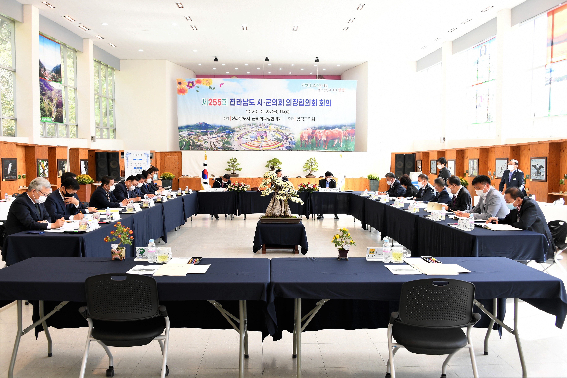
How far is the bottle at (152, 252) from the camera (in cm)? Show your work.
Edges: (151, 239), (151, 262)
Real size ≈ 18.1 cm
Size in the image = 262 - 239 = 23 px
Focal length ≈ 440 px
Distance from the camera = focal length · real size / size in the image = 440 · 18.1 / 23 = 346.3 cm
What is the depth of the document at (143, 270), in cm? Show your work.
Edges: (125, 272), (160, 266)
Real size ≈ 24.2 cm
Size in the image = √((160 - 125)² + (272 - 266)²) = 36 px
Distance from the camera = focal length · real size / size in the image = 440 · 24.2 / 36 = 295.8 cm
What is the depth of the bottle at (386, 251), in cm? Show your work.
Edges: (387, 237), (386, 262)
Real size ≈ 19.5 cm
Size in the image = √((387 - 386)² + (262 - 237)²) = 25 px
Distance from the camera = focal length · real size / size in the image = 440 · 19.5 / 25 = 343.2 cm
